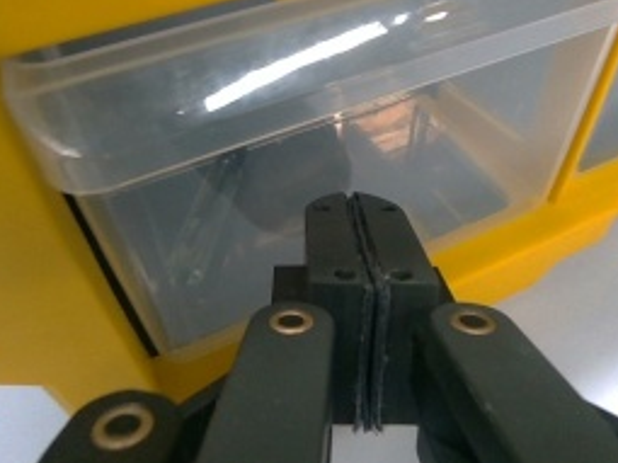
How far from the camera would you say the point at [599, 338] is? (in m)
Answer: approximately 0.154 m
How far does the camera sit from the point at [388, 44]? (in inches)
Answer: approximately 3.2 in
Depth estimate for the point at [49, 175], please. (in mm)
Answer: approximately 67 mm
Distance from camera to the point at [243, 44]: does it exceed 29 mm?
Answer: yes
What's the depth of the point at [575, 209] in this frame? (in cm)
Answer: approximately 15.4 cm
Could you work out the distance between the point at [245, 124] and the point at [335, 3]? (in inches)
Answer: approximately 0.9 in
